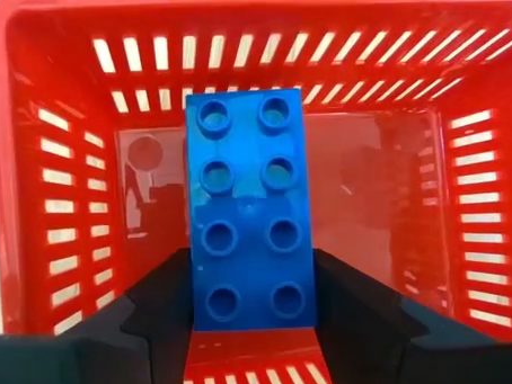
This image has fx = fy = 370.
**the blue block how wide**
3.1 centimeters.

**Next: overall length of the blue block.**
6.3 centimeters.

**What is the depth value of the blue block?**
9.5 centimeters.

